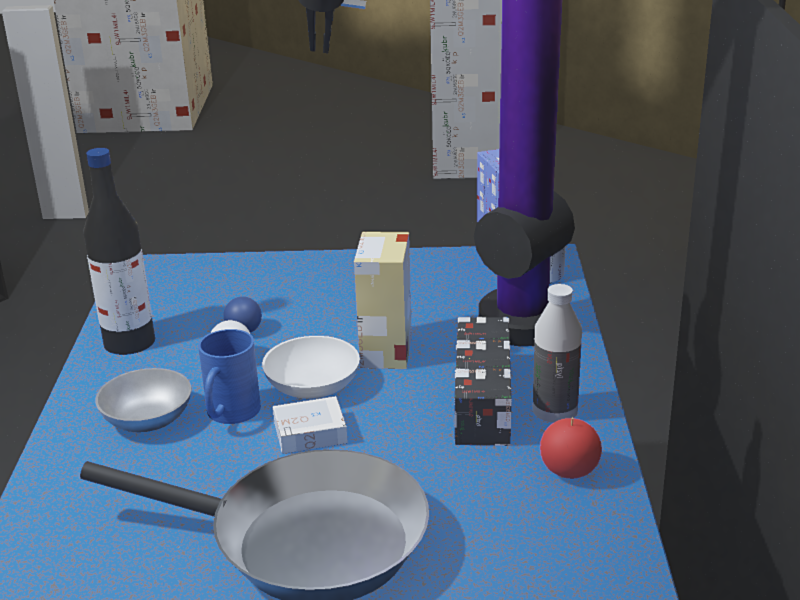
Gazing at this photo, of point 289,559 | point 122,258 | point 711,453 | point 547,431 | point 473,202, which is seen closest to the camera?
point 289,559

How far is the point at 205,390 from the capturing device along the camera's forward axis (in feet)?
4.805

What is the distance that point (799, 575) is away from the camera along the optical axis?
1425 millimetres

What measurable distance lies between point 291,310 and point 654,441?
1100 mm

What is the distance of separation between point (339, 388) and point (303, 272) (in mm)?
393

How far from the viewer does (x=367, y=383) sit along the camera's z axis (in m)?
1.601

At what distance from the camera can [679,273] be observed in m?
3.239

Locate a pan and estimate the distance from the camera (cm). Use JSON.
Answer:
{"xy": [304, 520], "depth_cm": 134.4}

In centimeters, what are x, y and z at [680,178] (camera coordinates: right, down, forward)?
(92.6, -40.1, 381.9)

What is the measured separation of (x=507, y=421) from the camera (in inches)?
56.95

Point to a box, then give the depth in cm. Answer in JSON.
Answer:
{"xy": [483, 382], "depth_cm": 146.3}

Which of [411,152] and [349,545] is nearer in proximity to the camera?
[349,545]

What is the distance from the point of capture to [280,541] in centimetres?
131.3

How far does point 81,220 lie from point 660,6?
2.012m

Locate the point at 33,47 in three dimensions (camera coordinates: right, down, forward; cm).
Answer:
(-108.0, -74.4, 341.0)

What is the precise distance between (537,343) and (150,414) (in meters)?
0.522

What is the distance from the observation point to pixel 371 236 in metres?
1.619

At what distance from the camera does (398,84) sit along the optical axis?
15.578ft

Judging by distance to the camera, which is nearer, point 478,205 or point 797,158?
point 797,158
